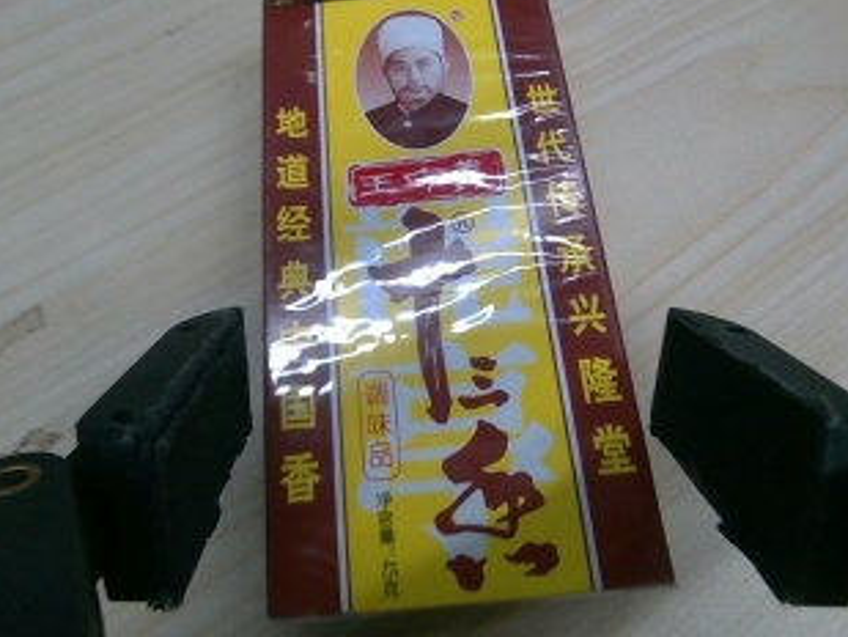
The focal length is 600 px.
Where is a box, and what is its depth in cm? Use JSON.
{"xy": [462, 492], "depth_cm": 9.1}
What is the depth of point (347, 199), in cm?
10.8
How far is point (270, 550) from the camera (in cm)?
9.0
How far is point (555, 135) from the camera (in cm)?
11.0
